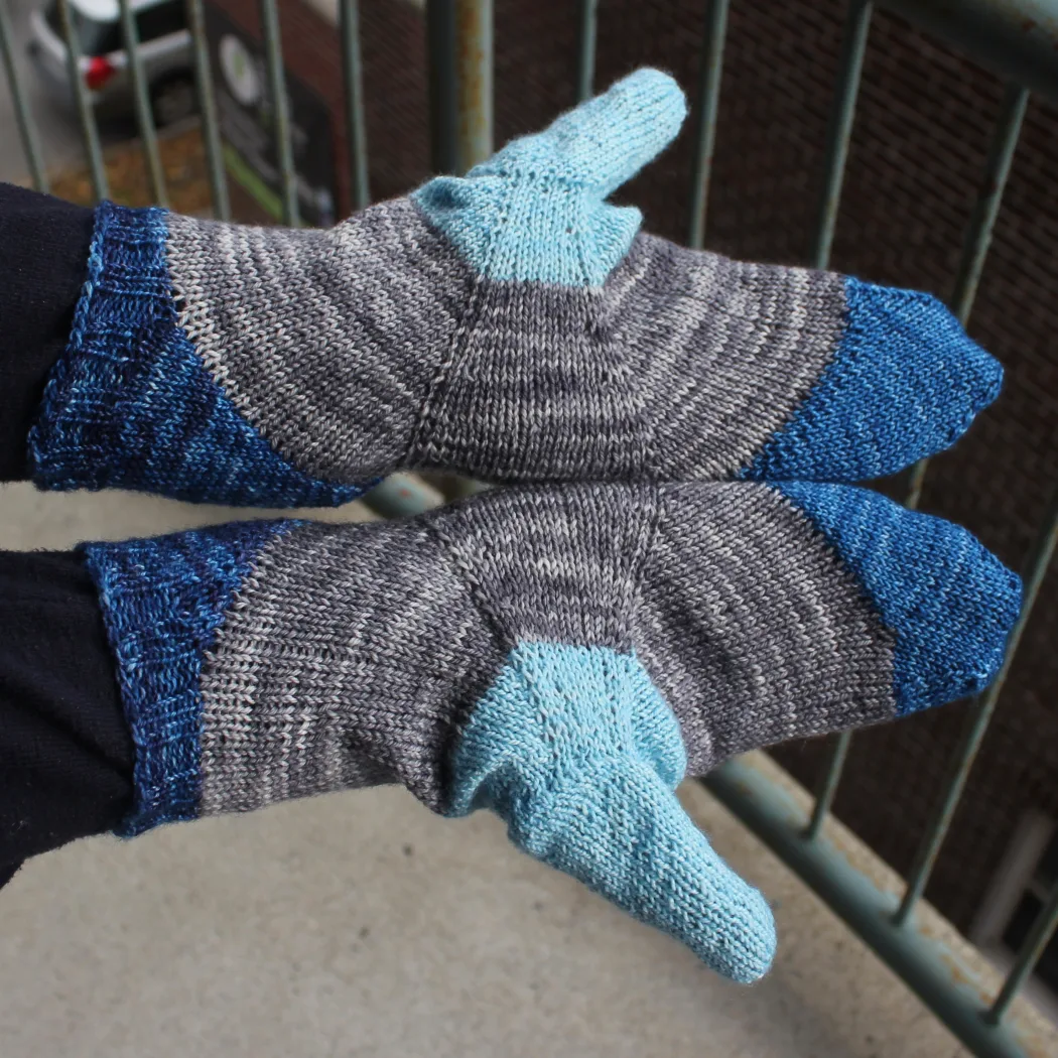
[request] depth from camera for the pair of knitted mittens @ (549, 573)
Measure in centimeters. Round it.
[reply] About 52 cm
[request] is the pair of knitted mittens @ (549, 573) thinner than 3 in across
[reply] No
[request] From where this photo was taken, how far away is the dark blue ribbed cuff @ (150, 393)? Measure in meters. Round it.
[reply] About 0.51 m
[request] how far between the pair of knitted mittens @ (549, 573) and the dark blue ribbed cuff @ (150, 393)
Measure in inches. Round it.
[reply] About 5 in
